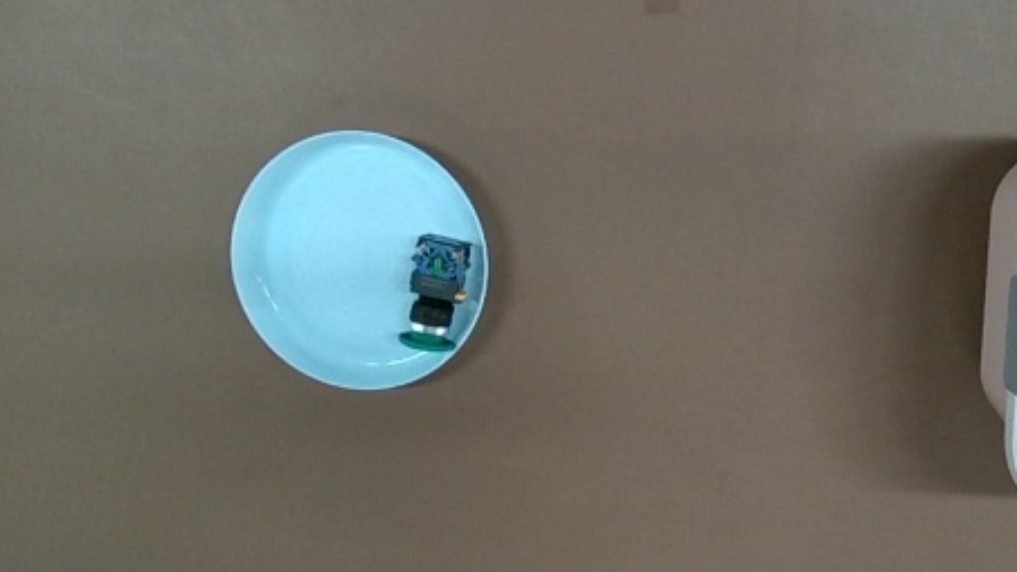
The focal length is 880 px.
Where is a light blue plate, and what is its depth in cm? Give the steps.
Pixel: (336, 212)
Endpoints: (360, 131), (360, 388)
Size in the image = 388 - 131 = 257 px
Real size ≈ 18.3 cm
Depth = focal length × real size / size in the image = 880 × 18.3 / 257 = 62.7 cm
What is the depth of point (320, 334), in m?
0.638
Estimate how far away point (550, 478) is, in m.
0.649
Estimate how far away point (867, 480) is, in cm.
63.7
